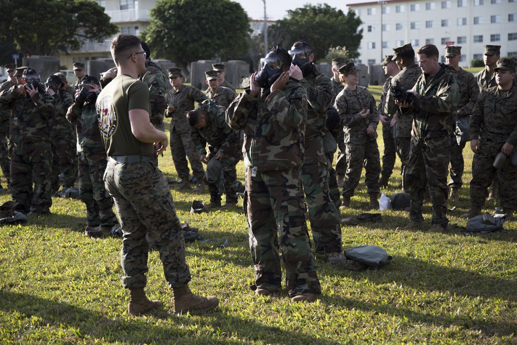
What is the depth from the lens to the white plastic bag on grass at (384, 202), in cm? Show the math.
Edges: (382, 192), (383, 210)
Physical size parallel to the image plane ~ 30.3 cm
Size in the image = sqrt((383 - 382)**2 + (210 - 192)**2) = 18 px
Focal length ~ 520 px
Depth = focal length * physical size / size in the image = 520 * 30.3 / 18 = 875.3 cm
